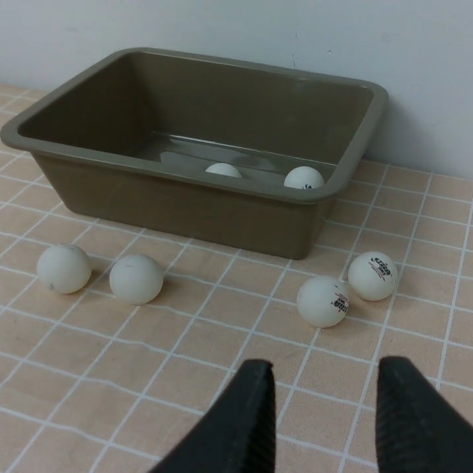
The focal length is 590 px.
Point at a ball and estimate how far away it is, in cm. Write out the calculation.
Position in the image: (323, 293)
Endpoints: (299, 291), (346, 312)
Span in pixels = √((346 − 299)² + (312 − 291)²) = 51 px
Actual span ≈ 3.9 cm
Distance from the camera = focal length × actual span ÷ span in pixels = 590 × 3.9 ÷ 51 = 45.1 cm
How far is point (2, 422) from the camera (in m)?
0.396
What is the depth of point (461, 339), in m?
0.458
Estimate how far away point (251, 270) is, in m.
0.517
